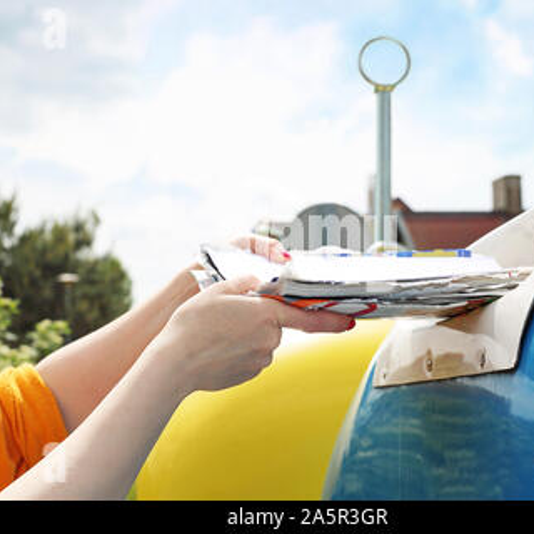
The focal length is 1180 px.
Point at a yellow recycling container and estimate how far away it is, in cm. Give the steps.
Pixel: (264, 424)
Edges: (137, 498), (391, 324)
Apparent size = √((391 - 137)² + (498 - 324)²) = 308 px
Real size ≈ 70.0 cm
Depth = focal length · real size / apparent size = 1180 · 70.0 / 308 = 268.2 cm
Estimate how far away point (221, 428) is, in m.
2.712
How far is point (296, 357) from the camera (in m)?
2.751
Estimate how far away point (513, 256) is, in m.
2.328
